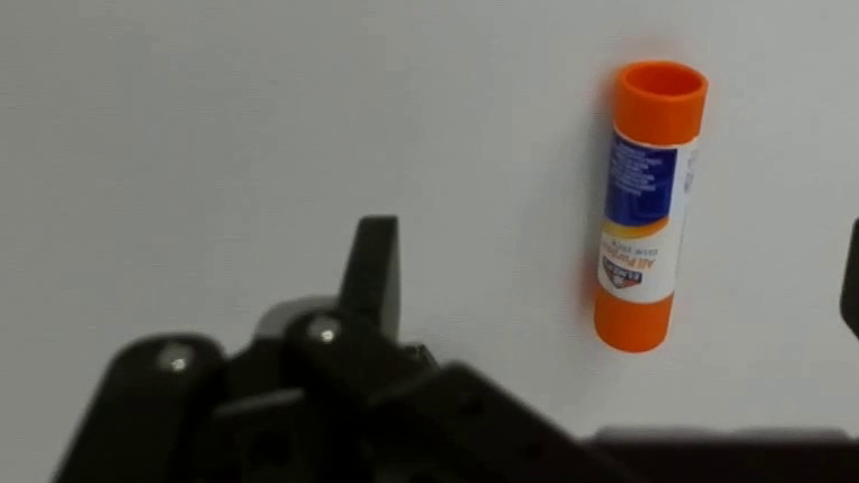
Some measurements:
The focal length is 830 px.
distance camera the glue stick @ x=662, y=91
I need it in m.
Approximately 0.262 metres.

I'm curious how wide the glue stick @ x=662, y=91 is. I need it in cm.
Approximately 2.5 centimetres.

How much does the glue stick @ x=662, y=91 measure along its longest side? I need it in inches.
Approximately 4.0 inches.

